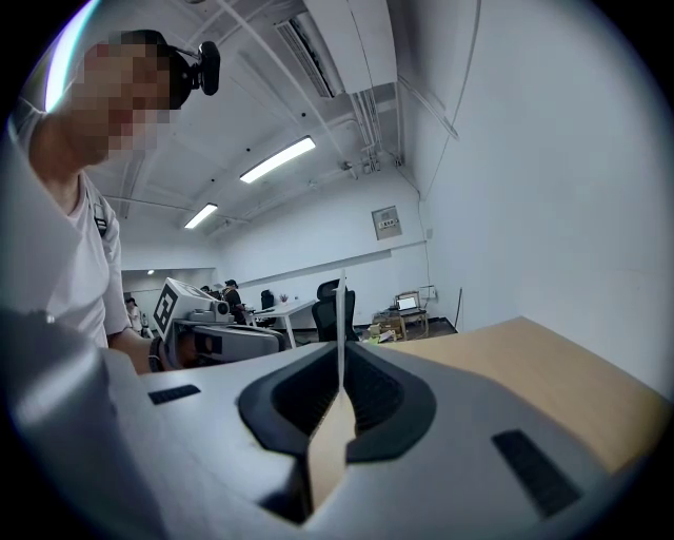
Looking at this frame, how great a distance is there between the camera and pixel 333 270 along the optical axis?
9.322ft

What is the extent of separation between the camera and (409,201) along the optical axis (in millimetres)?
2260

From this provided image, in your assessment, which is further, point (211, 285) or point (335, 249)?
point (211, 285)

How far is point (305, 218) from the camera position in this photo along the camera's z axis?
2.885 m

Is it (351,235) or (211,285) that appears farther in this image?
(211,285)

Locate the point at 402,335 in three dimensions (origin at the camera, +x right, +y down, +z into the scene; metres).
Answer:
(0.913, 1.009, 2.157)

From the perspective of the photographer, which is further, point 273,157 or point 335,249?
point 335,249

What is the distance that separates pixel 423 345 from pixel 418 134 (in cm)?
194.7

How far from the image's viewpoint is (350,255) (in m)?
2.672

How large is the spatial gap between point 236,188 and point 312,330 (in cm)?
312.2

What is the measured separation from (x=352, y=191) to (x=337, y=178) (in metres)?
0.375

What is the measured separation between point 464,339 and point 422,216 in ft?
6.652

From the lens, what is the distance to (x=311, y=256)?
291.8 cm

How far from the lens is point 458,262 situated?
4.472ft

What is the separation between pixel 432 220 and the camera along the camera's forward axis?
76.41 inches

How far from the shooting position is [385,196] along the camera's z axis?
2.378 m

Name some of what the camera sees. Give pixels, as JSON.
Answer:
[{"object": "card", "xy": [339, 315]}]

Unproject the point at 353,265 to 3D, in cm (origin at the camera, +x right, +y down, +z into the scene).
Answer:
(21.2, -3.9, 270.3)
